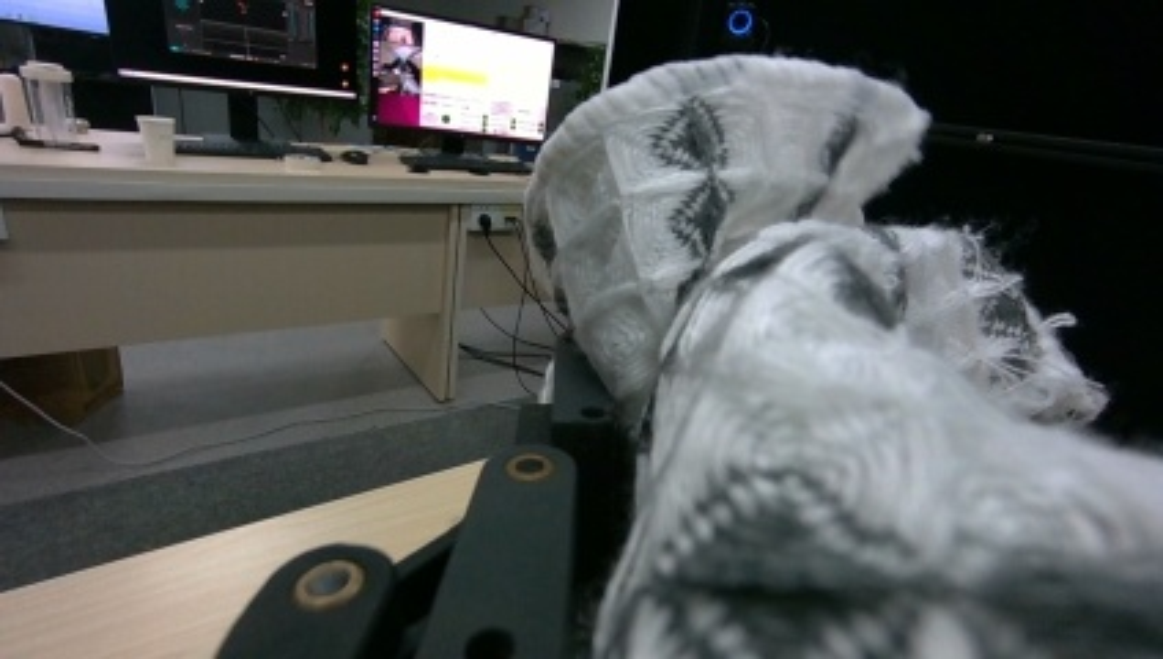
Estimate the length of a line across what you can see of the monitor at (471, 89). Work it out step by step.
Actual size ≈ 57.5 cm
Edge pixels: (372, 70), (547, 105)
Apparent size = √((547 − 372)² + (105 − 70)²) = 178 px
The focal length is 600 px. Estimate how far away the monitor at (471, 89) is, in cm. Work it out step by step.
Distance from the camera = focal length × actual size ÷ apparent size = 600 × 57.5 ÷ 178 = 193.8 cm
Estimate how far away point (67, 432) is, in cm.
153.9
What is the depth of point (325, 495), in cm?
146.9
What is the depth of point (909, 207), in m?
1.21
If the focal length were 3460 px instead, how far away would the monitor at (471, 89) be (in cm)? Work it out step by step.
Distance from the camera = focal length × actual size ÷ apparent size = 3460 × 57.5 ÷ 178 = 1117.7 cm
